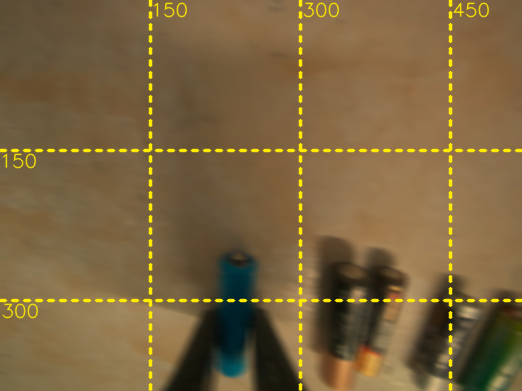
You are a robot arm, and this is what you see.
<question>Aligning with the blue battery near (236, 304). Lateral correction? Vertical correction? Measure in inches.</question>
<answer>left: 0.1 inches; up: 0.7 inches</answer>
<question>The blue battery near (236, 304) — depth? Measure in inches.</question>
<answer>3.2 inches</answer>
